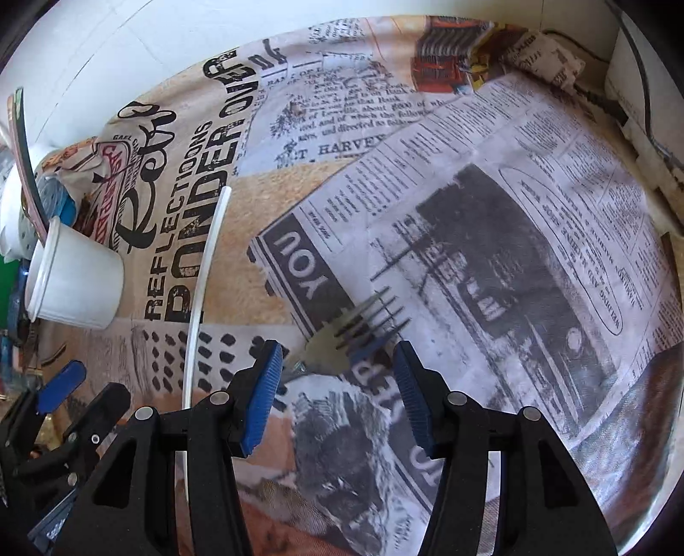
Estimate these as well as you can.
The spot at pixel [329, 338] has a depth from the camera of 132 millimetres.
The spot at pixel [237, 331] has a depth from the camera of 146 millimetres.
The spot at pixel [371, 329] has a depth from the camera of 128 millimetres.
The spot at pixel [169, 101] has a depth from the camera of 212 millimetres.
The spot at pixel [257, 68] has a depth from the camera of 203 millimetres.
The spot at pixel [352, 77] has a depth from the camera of 189 millimetres.
